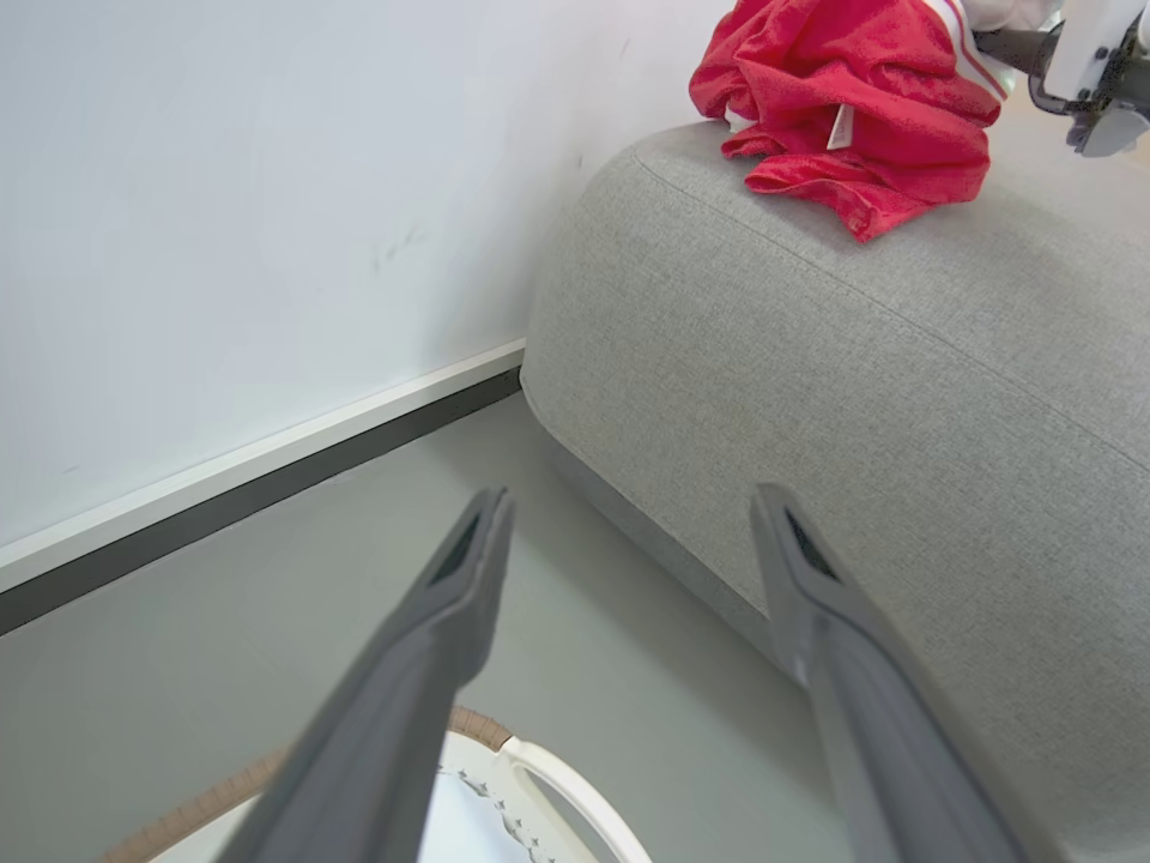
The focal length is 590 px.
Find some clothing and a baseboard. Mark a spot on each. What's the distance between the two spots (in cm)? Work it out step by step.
Clothing: pixel (805, 58), depth ≈ 34.4 cm
Baseboard: pixel (343, 439), depth ≈ 51.6 cm
Gap across the image ≈ 42.0 cm
Depth gap = 51.6 − 34.4 = 17.2 cm
Total distance = √(gap across the image² + depth gap²) = √(42.0² + 17.2²) = 45.4 cm
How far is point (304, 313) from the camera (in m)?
0.427
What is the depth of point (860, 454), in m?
0.330
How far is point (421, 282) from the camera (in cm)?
49.5
